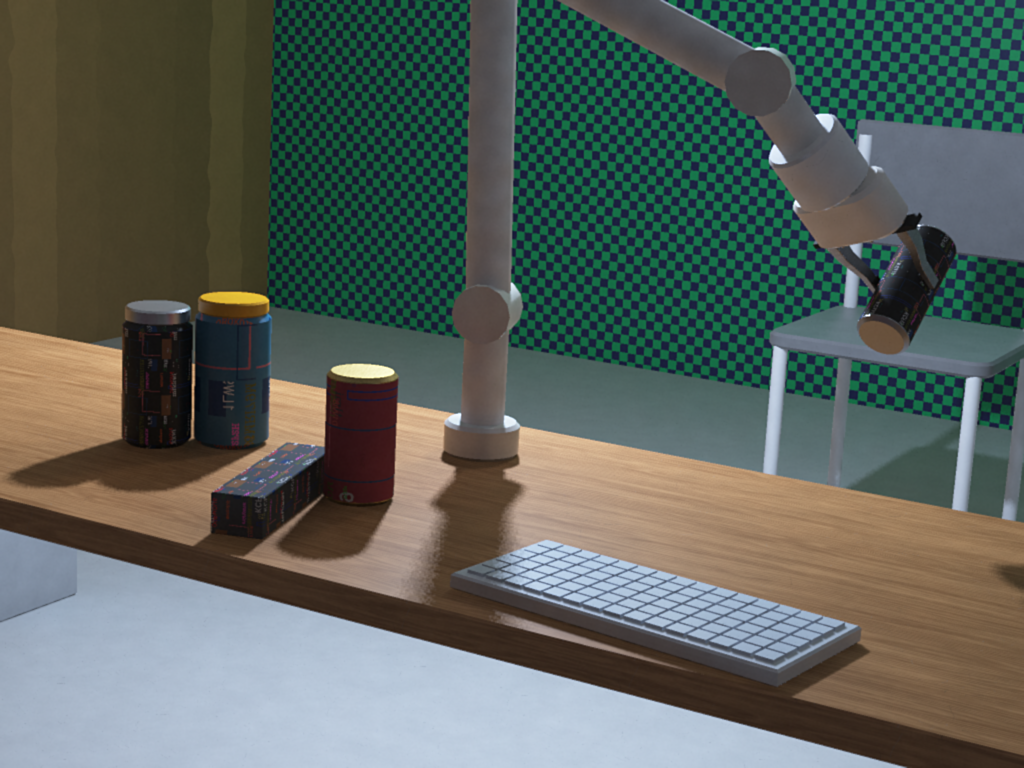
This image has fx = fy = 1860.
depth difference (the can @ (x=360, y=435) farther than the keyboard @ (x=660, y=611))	0.27 m
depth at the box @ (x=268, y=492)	1.61 m
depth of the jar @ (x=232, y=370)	1.86 m
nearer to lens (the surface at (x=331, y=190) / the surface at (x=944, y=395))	the surface at (x=944, y=395)
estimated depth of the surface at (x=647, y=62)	5.23 m
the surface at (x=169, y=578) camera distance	3.39 m
